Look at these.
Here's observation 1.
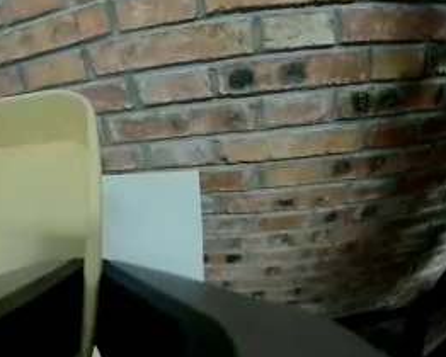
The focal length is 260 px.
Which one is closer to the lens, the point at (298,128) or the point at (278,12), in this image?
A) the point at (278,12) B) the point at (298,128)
A
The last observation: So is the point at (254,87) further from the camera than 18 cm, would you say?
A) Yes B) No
A
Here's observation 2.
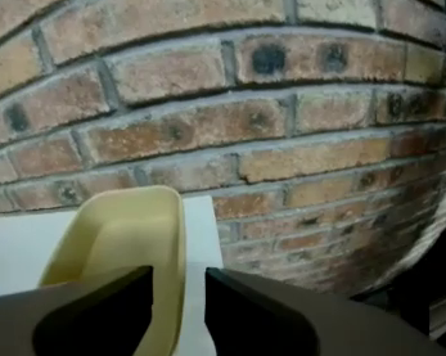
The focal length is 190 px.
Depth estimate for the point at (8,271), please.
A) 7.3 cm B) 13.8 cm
B
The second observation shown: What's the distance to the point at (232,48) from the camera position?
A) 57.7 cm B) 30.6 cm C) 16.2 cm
C
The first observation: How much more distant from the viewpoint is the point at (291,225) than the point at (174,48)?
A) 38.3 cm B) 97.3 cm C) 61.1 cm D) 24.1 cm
D
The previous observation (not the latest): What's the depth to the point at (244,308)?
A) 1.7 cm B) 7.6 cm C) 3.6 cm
B
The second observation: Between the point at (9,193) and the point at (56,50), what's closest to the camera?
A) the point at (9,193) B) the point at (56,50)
B
